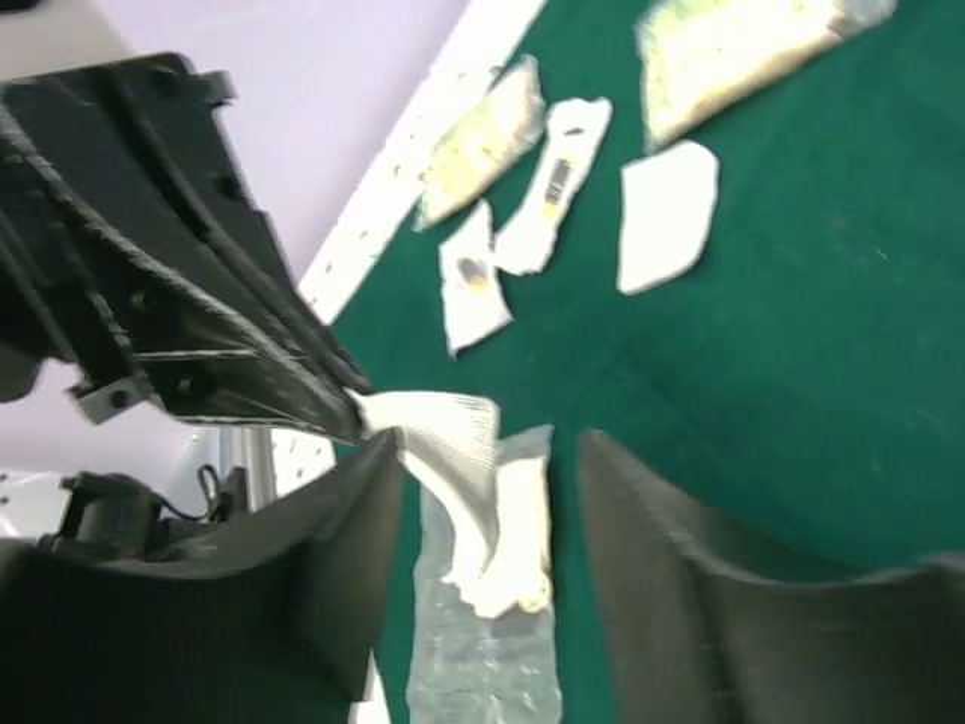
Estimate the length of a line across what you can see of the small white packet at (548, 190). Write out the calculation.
Real size ~ 11.5 cm
Opposite edges: (513, 274), (586, 101)
Size in the image = sqrt((586 - 513)**2 + (274 - 101)**2) = 188 px
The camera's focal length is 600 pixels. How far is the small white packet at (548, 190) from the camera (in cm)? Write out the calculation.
Distance from the camera = focal length * real size / size in the image = 600 * 11.5 / 188 = 36.7 cm
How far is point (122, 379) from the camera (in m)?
0.188
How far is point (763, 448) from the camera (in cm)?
20.8
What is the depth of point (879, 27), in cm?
22.9
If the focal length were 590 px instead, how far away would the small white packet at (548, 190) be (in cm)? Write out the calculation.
Distance from the camera = focal length * real size / size in the image = 590 * 11.5 / 188 = 36.1 cm
